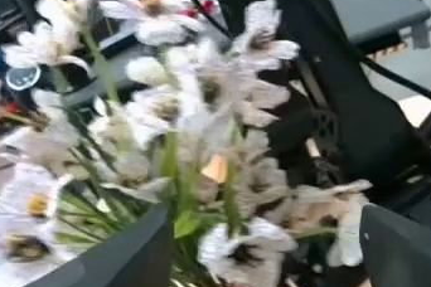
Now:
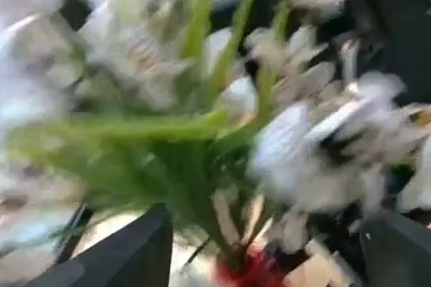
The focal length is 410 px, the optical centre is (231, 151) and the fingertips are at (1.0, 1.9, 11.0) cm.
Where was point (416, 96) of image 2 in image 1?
[364, 160]
